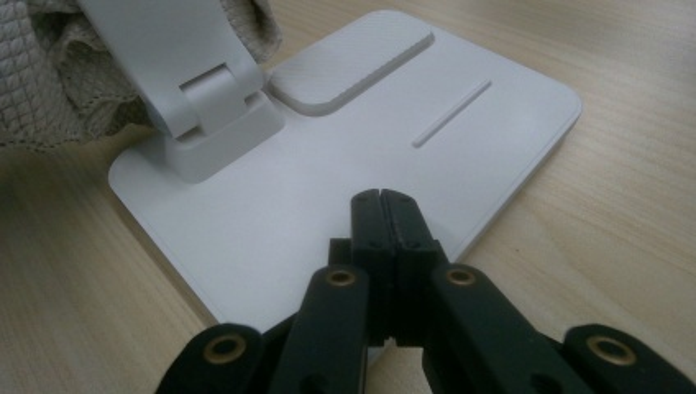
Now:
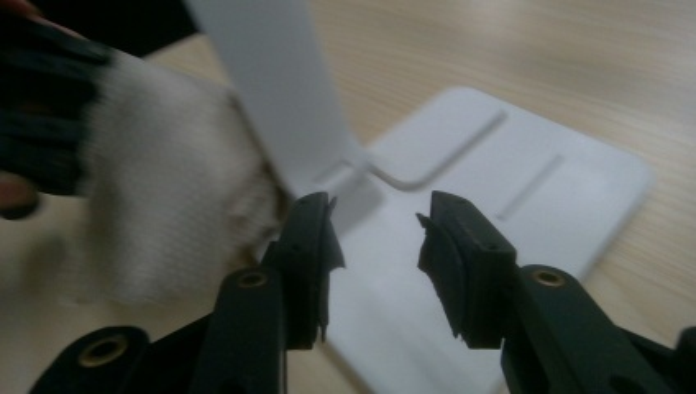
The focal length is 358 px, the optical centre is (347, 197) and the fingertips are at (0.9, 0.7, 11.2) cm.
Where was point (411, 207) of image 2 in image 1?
[314, 135]
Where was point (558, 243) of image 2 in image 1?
[477, 174]
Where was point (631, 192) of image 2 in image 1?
[558, 126]
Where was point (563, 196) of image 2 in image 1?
[487, 124]
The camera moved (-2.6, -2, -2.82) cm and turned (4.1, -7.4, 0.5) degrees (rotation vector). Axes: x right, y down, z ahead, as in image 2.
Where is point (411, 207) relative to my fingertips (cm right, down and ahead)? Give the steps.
In image 1: (314, 135)
Lens distortion: small
With the camera's turn undone = (314, 135) rotated by (-4.1, 7.4, -0.5) degrees = (360, 161)
Disparity in x = 360 - 411 = -51 px
Pixels from centre = 360 - 347 = 13 px
Depth = (focal length * move right - pixels from centre * move ahead) / disparity = (358 * (-2.6) - 13 * (-2.82)) / (-51) = (-930.8 - (-36.66)) / (-51) = -894.14 / (-51) = 17.5 cm
Right of the camera = (x - centre x) * depth / focal length = (411 - 347) * 17.5 / 358 = 3.1 cm
Down from the camera = (y - centre y) * depth / focal length = (207 - 197) * 17.5 / 358 = 0.5 cm
Offset = (right, down, depth) - fingertips = (3.1, 0.5, 17.5) - (0.9, 0.7, 11.2) = (2.2, -0.2, 6.3) cm
If I closed now, would that point be between the fingertips? no
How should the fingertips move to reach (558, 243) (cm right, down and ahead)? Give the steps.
In image 1: (477, 174)
Lens distortion: small
With the camera's turn undone = (477, 174) rotated by (-4.1, 7.4, -0.5) degrees = (532, 198)
Disparity in y = 198 - 243 = -45 px
Pixels from centre = 198 - 197 = 1 px
Depth = (focal length * move down - pixels from centre * move ahead) / disparity = (358 * (-2) - 1 * (-2.82)) / (-45) = (-716 - (-2.82)) / (-45) = -713.18 / (-45) = 15.8 cm
Right of the camera = (x - centre x) * depth / focal length = (558 - 347) * 15.8 / 358 = 9.3 cm
Down from the camera = (y - centre y) * depth / focal length = (243 - 197) * 15.8 / 358 = 2.0 cm
Offset = (right, down, depth) - fingertips = (9.3, 2.0, 15.8) - (0.9, 0.7, 11.2) = (8.4, 1.3, 4.6) cm
If I closed now, would that point be between the fingertips? no
